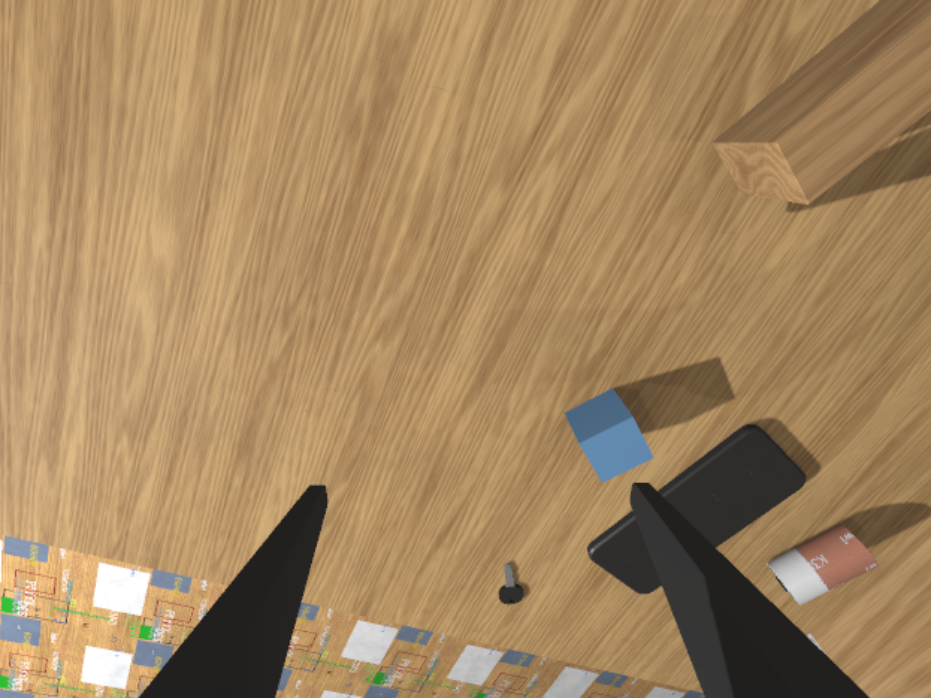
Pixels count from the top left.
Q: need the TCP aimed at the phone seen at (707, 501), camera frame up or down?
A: I'd say down.
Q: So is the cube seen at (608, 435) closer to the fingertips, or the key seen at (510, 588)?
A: Looks like the cube.
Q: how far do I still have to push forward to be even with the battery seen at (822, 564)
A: 0.109 meters in the pointing direction.
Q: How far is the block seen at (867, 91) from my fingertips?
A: It measures 0.221 meters.
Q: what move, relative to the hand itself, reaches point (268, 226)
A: Head 0.105 meters to the left, 0.076 meters up and 0.120 meters forward.
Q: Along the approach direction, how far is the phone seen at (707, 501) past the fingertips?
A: That'd be 0.123 meters.
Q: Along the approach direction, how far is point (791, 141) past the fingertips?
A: About 0.077 meters along the axis.
